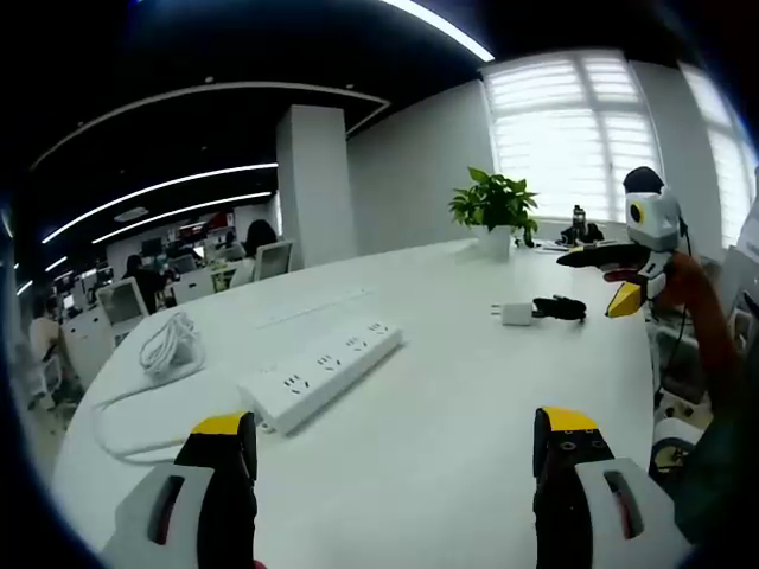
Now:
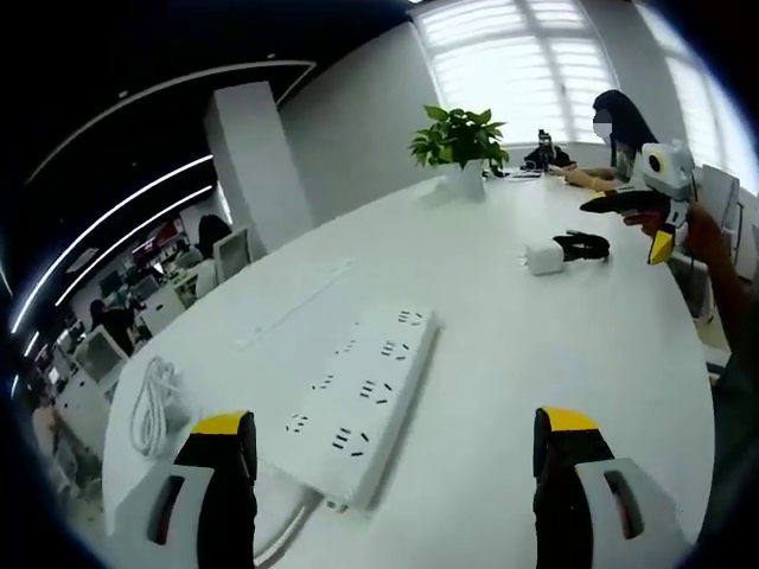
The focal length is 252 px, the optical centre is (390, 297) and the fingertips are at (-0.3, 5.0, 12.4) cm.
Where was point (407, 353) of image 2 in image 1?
[363, 348]
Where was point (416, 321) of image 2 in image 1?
[382, 332]
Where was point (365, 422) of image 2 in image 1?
[312, 376]
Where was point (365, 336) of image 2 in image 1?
[340, 331]
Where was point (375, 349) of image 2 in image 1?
[343, 340]
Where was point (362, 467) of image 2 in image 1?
[294, 400]
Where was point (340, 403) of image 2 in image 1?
[302, 363]
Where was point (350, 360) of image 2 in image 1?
[321, 343]
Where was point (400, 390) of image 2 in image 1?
[346, 367]
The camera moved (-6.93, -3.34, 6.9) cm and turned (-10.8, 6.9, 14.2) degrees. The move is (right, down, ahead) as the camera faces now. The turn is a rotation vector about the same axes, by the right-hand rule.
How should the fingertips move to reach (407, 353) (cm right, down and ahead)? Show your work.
In image 1: (363, 348)
Lens distortion: small
Without the rotation = (363, 348) rotated by (10.8, -6.9, -14.2) degrees = (340, 309)
Shift in x = 340 − 407 = -67 px
Pixels from centre = 340 − 390 = -50 px
Depth = (focal length × move right − pixels from centre × move ahead) / shift = (252 × (-6.93) − (-50) × 6.9) / (-67) = (-1746.36 − (-345)) / (-67) = -1401.36 / (-67) = 20.9 cm
Right of the camera = (x − centre x) × depth / focal length = (407 − 390) × 20.9 / 252 = 1.4 cm
Down from the camera = (y − centre y) × depth / focal length = (353 − 297) × 20.9 / 252 = 4.6 cm
From the fingertips = (right, down, depth) − fingertips = (1.4, 4.6, 20.9) − (-0.3, 5.0, 12.4) = (1.7, -0.4, 8.5) cm
Between the fingers? no
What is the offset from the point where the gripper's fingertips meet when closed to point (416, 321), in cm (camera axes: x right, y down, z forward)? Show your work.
In image 1: (382, 332)
Lens distortion: small
Without the rotation = (382, 332) rotated by (10.8, -6.9, -14.2) degrees = (355, 289)
Shift in x = 355 − 416 = -61 px
Pixels from centre = 355 − 390 = -35 px
Depth = (focal length × move right − pixels from centre × move ahead) / shift = (252 × (-6.93) − (-35) × 6.9) / (-61) = (-1746.36 − (-241.5)) / (-61) = -1504.86 / (-61) = 24.7 cm
Right of the camera = (x − centre x) × depth / focal length = (416 − 390) × 24.7 / 252 = 2.5 cm
Down from the camera = (y − centre y) × depth / focal length = (321 − 297) × 24.7 / 252 = 2.4 cm
From the fingertips = (right, down, depth) − fingertips = (2.5, 2.4, 24.7) − (-0.3, 5.0, 12.4) = (2.8, -2.6, 12.3) cm
Between the fingers? no
